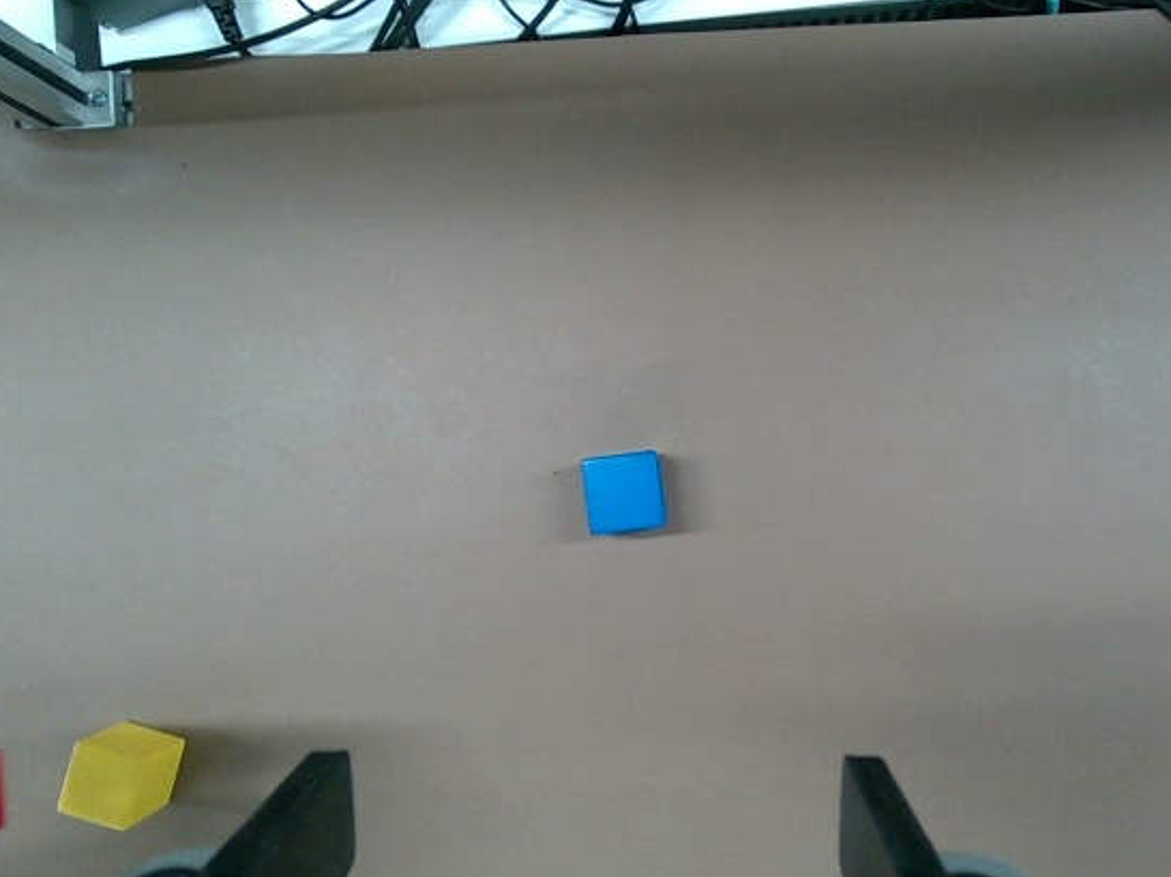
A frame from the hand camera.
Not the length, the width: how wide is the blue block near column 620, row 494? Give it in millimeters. 53 millimeters
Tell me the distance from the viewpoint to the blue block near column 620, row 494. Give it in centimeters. 53.7 centimeters
